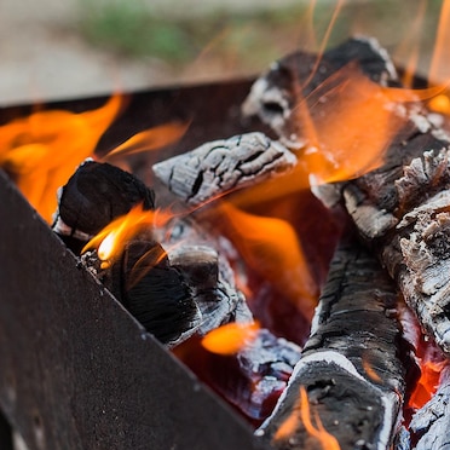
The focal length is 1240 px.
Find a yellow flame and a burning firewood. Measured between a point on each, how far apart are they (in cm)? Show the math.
Yellow flame: pixel (125, 231), depth ≈ 70.4 cm
Burning firewood: pixel (398, 195), depth ≈ 74.6 cm
Offset across the image ≈ 15.7 cm
Depth offset = 74.6 − 70.4 = 4.2 cm
Total distance = √(offset across the image² + depth offset²) = √(15.7² + 4.2²) = 16.3 cm
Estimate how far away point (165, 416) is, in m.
0.63
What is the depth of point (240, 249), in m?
0.85
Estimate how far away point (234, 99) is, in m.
1.05
